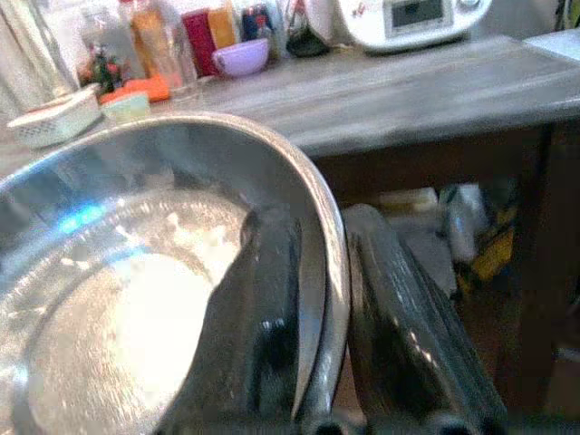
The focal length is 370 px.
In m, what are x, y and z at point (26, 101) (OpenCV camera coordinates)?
(-0.818, -0.341, 1.135)

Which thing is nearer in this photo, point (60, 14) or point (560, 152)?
point (560, 152)

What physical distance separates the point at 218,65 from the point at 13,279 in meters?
0.781

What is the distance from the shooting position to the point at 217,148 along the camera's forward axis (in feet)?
0.504

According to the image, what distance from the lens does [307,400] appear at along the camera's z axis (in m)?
0.066

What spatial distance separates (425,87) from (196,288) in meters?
0.438

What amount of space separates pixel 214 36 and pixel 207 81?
0.371ft

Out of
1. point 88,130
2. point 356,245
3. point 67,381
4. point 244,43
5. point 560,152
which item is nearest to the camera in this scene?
point 356,245

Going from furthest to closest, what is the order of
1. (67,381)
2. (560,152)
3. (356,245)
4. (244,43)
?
1. (244,43)
2. (560,152)
3. (67,381)
4. (356,245)

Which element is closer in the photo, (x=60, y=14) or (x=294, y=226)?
(x=294, y=226)

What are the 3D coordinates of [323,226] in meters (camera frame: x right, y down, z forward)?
(0.008, 0.003, 0.093)

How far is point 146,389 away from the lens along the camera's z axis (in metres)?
0.122

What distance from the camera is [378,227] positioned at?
0.082 meters

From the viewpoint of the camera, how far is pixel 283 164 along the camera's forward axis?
0.125 metres

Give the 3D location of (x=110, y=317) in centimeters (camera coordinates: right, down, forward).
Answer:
(-7.3, 4.3, 14.8)

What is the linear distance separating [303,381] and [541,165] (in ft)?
1.402

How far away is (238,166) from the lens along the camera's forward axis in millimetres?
150

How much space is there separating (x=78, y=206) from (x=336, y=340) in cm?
15.8

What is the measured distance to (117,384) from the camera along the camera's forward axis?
127 millimetres

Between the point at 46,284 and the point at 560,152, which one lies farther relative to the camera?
the point at 560,152

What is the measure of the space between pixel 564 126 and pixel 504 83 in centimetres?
9.0

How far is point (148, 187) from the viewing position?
0.579 feet

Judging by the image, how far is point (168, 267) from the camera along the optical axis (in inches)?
6.23
